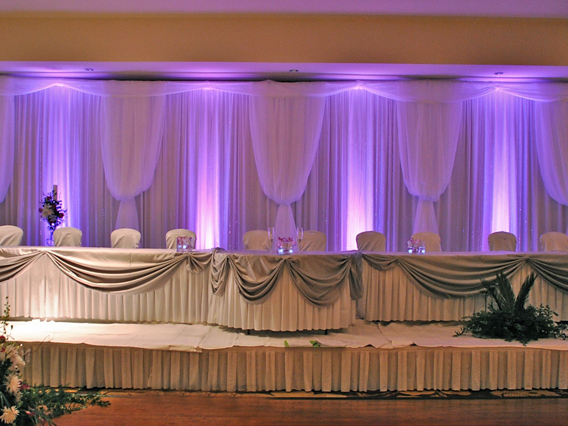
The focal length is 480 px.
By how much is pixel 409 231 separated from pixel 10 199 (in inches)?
238

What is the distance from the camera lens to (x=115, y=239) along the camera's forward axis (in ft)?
19.2

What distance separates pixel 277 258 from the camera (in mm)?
3959

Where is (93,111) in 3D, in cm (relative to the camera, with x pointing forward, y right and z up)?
(719, -287, 153)

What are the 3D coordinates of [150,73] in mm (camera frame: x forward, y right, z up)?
(6710, -1879, 1959)

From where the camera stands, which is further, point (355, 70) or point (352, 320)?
point (355, 70)

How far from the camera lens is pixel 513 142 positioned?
7.28 metres

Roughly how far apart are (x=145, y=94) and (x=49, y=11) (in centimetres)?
155

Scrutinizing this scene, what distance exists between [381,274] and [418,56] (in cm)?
313

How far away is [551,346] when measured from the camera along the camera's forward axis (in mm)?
3861

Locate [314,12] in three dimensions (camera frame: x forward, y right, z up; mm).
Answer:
(5856, 372, 2454)

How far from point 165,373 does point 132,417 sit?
0.70 metres

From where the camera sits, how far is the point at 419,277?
4368 millimetres

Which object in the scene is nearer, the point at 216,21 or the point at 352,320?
the point at 352,320

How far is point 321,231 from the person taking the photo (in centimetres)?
668

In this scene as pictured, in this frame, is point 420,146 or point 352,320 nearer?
point 352,320

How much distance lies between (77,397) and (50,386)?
655 mm

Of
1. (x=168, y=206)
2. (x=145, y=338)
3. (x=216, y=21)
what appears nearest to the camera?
(x=145, y=338)

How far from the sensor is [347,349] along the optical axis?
3778 millimetres

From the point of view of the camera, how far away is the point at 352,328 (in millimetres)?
4270

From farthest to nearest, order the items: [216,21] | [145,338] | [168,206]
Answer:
1. [168,206]
2. [216,21]
3. [145,338]

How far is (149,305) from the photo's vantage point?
4394mm

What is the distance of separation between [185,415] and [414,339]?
6.42 ft
